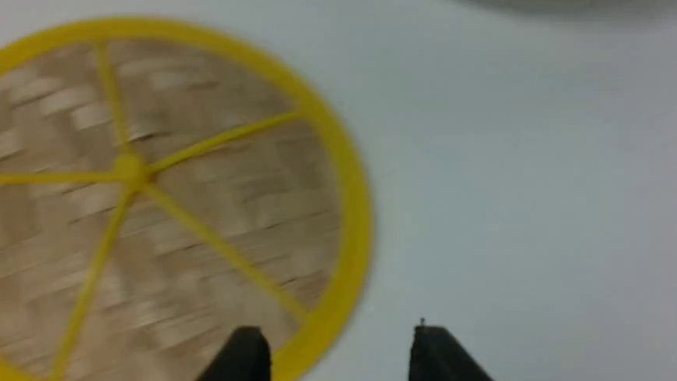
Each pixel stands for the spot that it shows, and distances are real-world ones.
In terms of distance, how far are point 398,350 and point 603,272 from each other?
0.118m

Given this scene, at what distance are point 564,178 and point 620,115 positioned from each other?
61 millimetres

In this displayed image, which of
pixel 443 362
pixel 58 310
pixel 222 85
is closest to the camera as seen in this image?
pixel 443 362

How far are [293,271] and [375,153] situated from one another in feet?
0.284

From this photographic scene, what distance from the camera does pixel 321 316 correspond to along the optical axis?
1.050ft

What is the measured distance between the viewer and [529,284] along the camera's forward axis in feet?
1.159

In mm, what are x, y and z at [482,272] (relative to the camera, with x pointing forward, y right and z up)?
(351, 72, -41)

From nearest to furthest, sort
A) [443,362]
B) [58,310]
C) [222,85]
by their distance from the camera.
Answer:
[443,362] < [58,310] < [222,85]

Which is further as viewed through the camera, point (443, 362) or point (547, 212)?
point (547, 212)

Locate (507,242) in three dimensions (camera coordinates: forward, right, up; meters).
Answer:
(0.362, 0.086, -0.027)

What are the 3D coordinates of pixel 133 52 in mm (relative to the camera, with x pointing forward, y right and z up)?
(367, -107, 72)

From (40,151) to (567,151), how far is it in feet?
0.895

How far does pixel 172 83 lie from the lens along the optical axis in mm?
357

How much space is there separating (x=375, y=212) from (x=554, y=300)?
9.9 cm

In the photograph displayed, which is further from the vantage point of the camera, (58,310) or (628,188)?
(628,188)

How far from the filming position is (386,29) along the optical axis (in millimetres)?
417

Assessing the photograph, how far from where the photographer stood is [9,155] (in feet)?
1.070

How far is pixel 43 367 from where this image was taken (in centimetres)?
29.1

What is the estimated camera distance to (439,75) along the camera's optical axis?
0.406 metres

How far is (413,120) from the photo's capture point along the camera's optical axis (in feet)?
1.272

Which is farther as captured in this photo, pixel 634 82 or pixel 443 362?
pixel 634 82

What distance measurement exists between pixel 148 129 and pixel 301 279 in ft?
0.338

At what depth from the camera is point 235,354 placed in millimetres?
101
